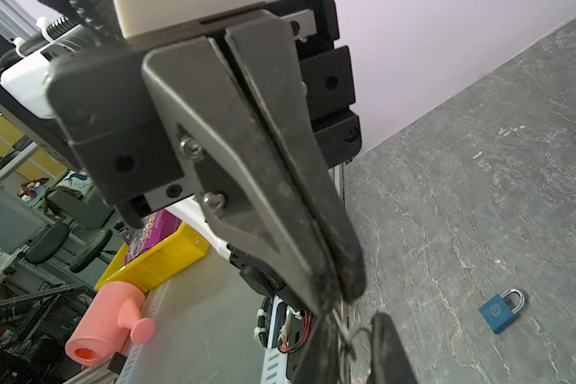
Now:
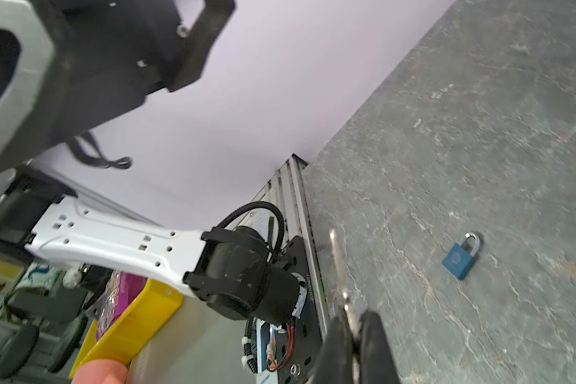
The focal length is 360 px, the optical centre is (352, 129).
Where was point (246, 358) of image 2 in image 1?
[259, 329]
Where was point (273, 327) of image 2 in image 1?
[291, 310]
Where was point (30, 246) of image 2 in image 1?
hidden
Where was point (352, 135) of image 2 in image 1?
[405, 146]
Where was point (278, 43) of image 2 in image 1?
[353, 36]
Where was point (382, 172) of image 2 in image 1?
[430, 193]
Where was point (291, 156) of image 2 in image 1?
hidden
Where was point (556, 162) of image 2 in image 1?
out of view
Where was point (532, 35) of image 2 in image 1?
out of view
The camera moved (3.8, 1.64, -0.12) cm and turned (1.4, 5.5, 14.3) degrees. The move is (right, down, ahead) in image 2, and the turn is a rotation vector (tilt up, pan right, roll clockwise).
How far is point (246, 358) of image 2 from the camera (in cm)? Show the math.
Same point in image 1: (259, 329)
Lens distortion: small, but non-square pixels can throw off triangulation
Depth ≈ 49.9 cm
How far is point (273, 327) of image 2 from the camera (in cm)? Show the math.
Same point in image 1: (291, 310)
Lens distortion: small, but non-square pixels can throw off triangulation
Depth ≈ 47.5 cm
